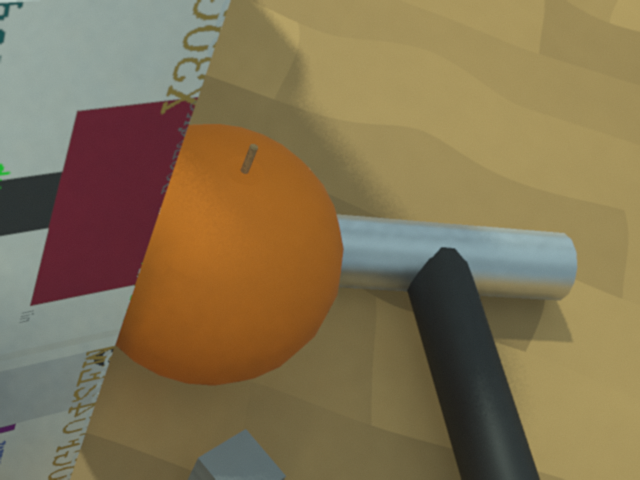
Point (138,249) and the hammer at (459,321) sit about 17.1 cm from each other.
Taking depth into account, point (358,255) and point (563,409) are 9.6 cm apart.
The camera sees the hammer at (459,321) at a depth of 42.2 cm.
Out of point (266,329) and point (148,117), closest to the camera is point (148,117).
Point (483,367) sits 41.0 cm from the camera.
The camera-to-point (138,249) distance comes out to 27.9 cm.
